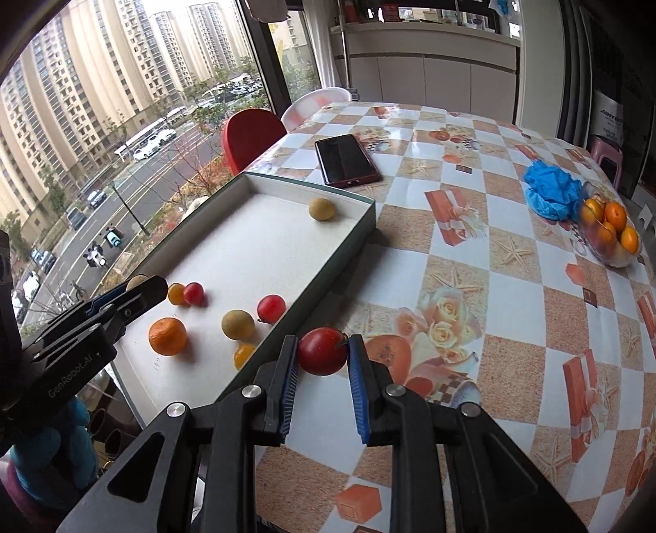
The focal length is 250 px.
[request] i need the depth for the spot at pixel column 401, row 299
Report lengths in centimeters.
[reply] 20.4cm
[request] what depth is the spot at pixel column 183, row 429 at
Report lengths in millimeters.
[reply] 55mm
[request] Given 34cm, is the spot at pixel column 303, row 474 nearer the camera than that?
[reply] Yes
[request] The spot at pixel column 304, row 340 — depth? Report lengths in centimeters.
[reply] 11.3cm
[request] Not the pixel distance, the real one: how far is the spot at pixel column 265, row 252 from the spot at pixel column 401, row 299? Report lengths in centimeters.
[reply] 14.7cm
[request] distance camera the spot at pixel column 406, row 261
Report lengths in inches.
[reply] 8.9in
